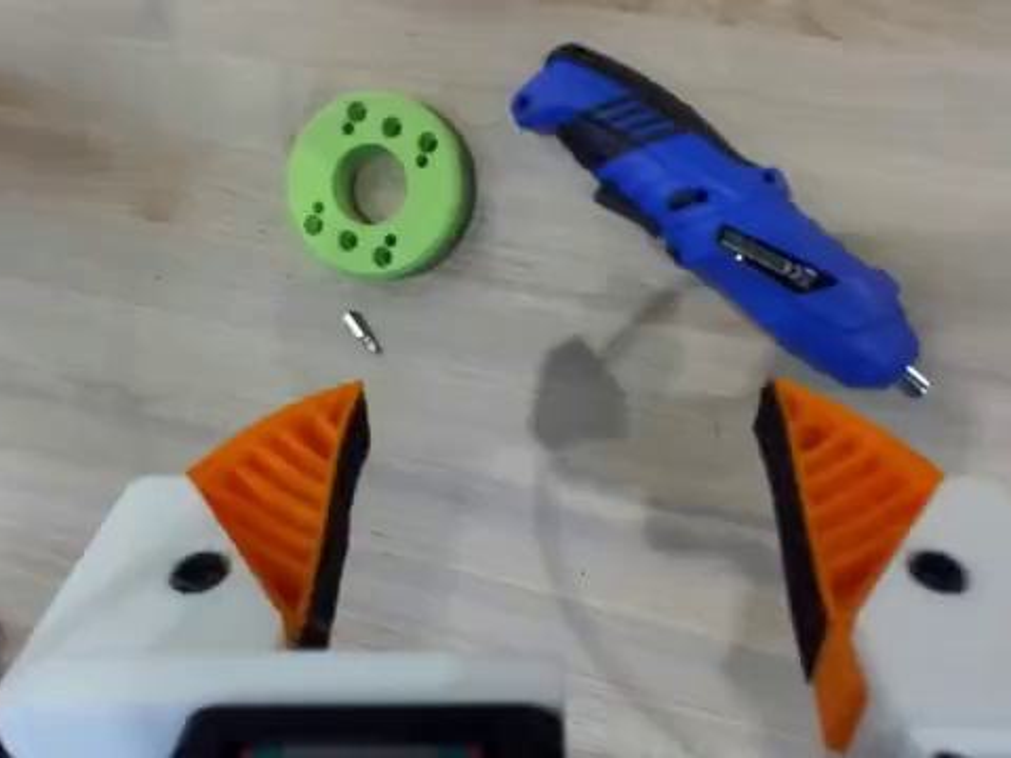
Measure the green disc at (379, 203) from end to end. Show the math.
Physical size ≈ 8.5 cm
Endpoints: (379, 93), (379, 276)
Size in pixels = 276 - 93 = 183 px
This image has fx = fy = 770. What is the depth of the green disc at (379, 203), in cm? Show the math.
Distance from the camera = focal length × physical size / size in pixels = 770 × 8.5 / 183 = 35.8 cm
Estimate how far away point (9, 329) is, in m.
0.433
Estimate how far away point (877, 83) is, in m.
0.337
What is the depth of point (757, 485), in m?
0.361
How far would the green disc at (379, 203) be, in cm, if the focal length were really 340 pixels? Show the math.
Distance from the camera = focal length × physical size / size in pixels = 340 × 8.5 / 183 = 15.8 cm
